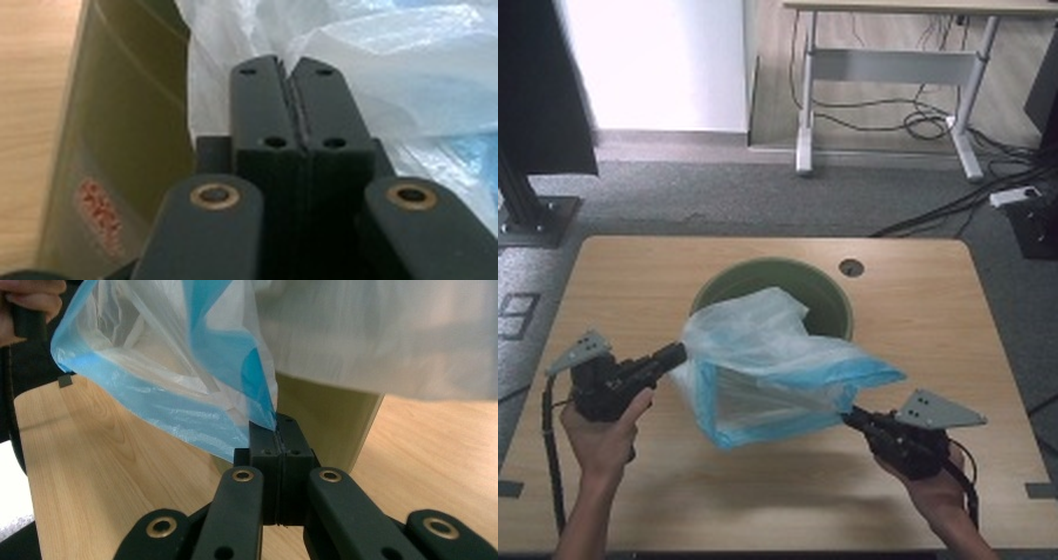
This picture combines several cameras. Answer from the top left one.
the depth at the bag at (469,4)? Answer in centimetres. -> The bag at (469,4) sits about 14.2 cm away.
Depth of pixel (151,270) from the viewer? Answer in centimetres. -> 6.5 cm from the camera.
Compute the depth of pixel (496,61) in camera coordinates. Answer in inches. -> Depth: 5.2 in.
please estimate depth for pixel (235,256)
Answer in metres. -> I'd say 0.066 m.
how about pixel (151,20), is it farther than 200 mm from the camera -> nope
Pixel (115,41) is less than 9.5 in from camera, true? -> yep
